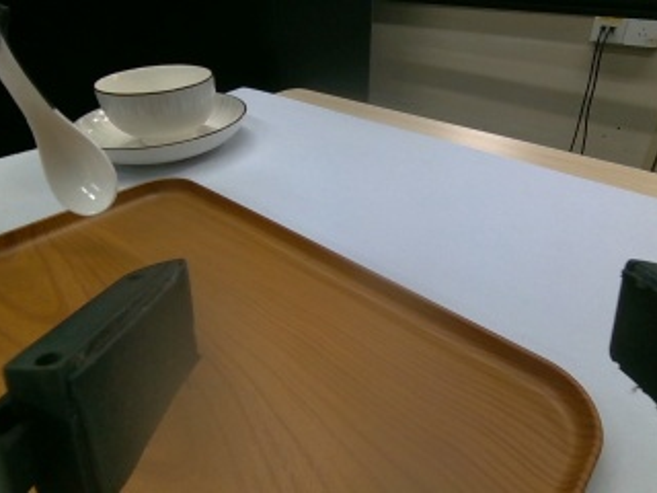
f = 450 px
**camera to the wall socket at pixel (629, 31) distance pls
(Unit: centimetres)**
109.0 cm

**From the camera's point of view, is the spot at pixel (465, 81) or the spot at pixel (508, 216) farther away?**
the spot at pixel (465, 81)

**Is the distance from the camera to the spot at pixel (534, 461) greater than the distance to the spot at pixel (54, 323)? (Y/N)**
N

